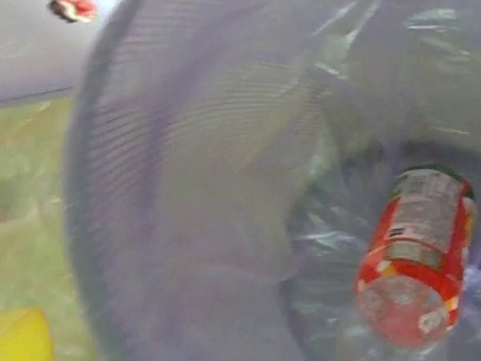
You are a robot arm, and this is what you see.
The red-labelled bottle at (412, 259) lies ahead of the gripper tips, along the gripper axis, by 0.18 metres.
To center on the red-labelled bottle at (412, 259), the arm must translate right.
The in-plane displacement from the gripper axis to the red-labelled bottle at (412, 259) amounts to 0.07 metres to the right and 0.13 metres down.
